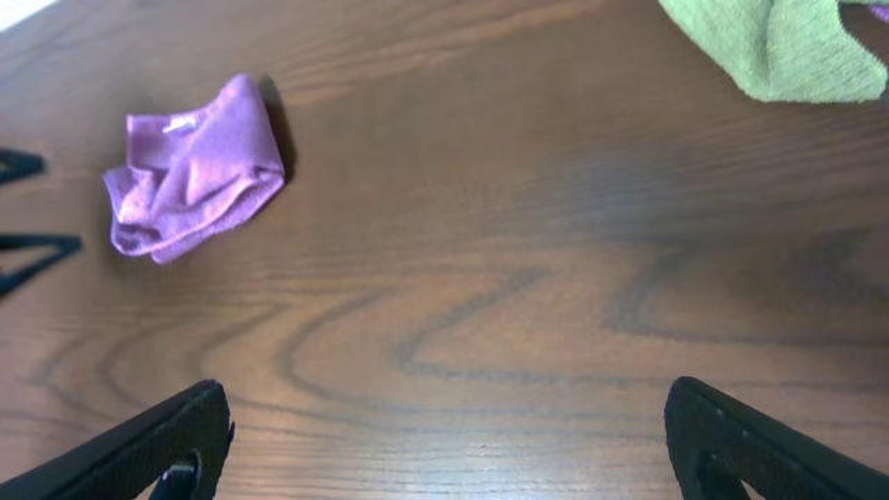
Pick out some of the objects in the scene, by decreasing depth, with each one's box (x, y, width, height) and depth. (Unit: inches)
- purple cloth: [103, 75, 182, 189], 14.0 in
- light green cloth: [660, 0, 228, 103], 9.2 in

